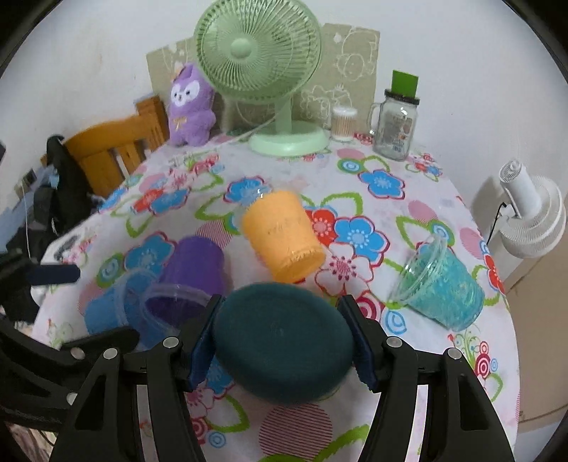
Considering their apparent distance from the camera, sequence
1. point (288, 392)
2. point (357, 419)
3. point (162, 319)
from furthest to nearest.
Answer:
point (162, 319)
point (357, 419)
point (288, 392)

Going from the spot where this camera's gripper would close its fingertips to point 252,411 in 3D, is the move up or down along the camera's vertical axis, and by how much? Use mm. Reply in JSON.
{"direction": "down", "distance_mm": 100}

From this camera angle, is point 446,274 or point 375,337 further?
point 446,274

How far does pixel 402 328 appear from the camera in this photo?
0.578ft

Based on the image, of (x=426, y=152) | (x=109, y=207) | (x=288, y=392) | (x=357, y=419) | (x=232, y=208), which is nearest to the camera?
(x=288, y=392)

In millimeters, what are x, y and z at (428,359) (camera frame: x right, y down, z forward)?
(58, 46, 63)

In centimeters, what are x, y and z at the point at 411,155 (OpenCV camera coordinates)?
(29.4, -19.9, 40.8)

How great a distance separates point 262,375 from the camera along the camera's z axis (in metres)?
0.069

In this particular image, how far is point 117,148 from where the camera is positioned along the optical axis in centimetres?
55.0

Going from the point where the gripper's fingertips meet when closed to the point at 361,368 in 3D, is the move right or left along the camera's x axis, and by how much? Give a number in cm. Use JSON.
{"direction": "right", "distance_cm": 3.1}

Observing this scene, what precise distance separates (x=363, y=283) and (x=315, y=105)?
450mm

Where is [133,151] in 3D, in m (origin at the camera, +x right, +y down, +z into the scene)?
(-0.498, -0.305, 0.561)

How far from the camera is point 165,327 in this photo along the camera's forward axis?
0.568ft

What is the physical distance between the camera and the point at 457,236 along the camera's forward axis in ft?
0.811

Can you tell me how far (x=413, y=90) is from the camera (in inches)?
10.86

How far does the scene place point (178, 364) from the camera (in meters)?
0.064

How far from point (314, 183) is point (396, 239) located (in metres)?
0.153

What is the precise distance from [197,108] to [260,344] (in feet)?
1.691

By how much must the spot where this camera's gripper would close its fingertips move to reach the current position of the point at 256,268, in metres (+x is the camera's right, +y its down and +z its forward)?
(-0.029, -0.009, 0.103)

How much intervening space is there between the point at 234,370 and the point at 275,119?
44.2 cm

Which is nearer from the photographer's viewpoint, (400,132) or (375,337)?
(375,337)

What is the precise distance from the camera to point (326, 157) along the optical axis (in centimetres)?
38.8

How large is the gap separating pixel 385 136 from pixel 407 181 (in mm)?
106

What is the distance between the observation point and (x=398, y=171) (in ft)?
1.176

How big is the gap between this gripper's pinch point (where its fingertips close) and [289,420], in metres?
0.105

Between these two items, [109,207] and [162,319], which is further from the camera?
[109,207]

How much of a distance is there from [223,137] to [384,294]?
0.496 metres
